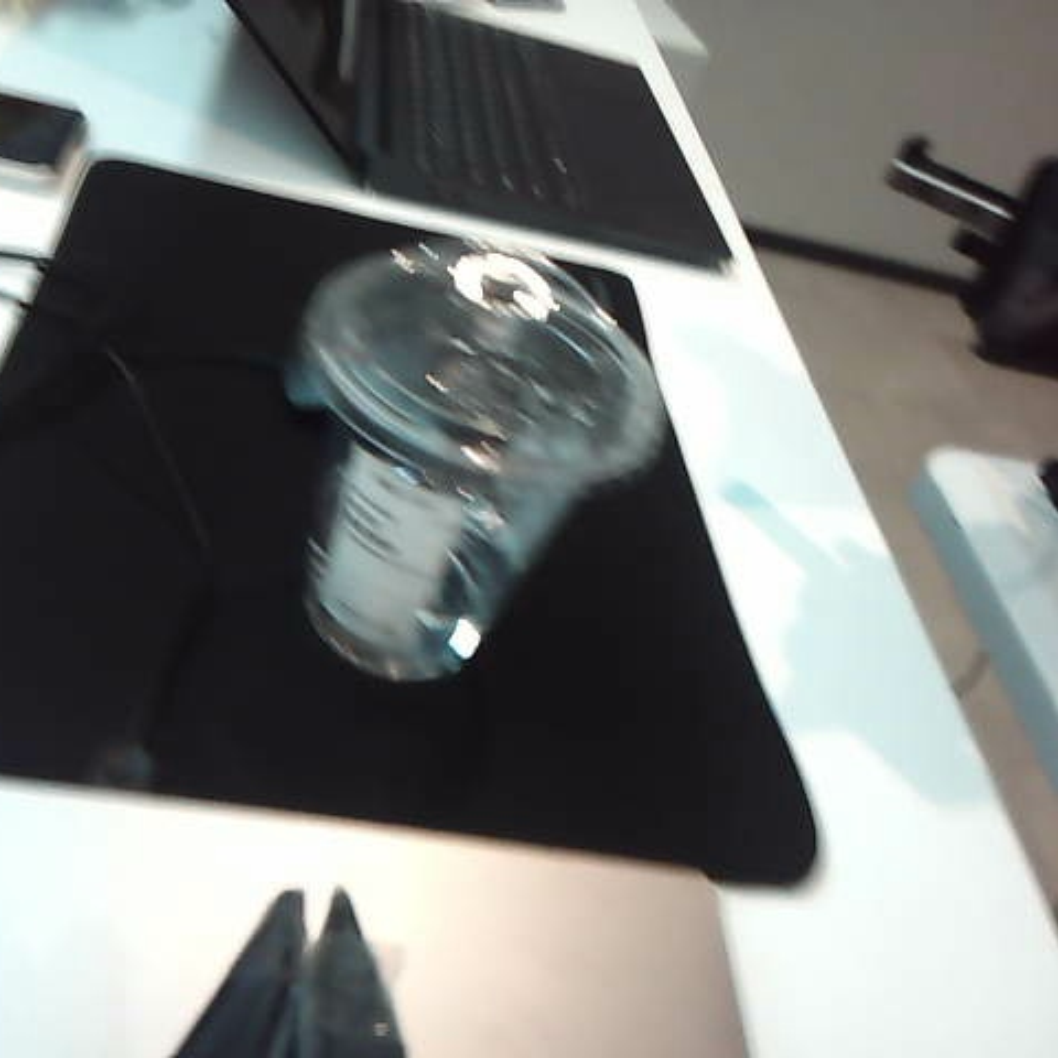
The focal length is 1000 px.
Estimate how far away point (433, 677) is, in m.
0.312
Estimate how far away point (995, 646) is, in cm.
44.5
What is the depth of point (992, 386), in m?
2.185
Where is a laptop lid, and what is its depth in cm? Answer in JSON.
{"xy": [545, 959], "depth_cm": 24.5}
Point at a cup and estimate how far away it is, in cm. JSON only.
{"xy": [459, 461], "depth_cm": 23.1}
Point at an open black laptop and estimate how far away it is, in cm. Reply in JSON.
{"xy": [501, 98], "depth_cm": 65.7}
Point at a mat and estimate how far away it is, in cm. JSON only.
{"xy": [18, 554], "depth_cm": 30.4}
